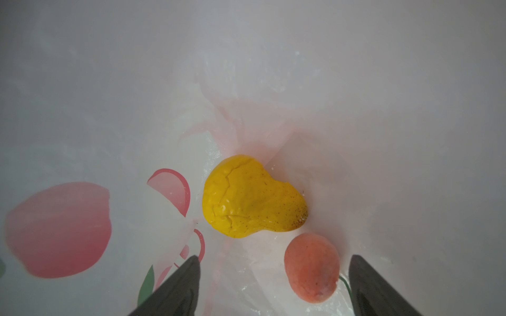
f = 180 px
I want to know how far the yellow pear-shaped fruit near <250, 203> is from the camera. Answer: 111 millimeters.
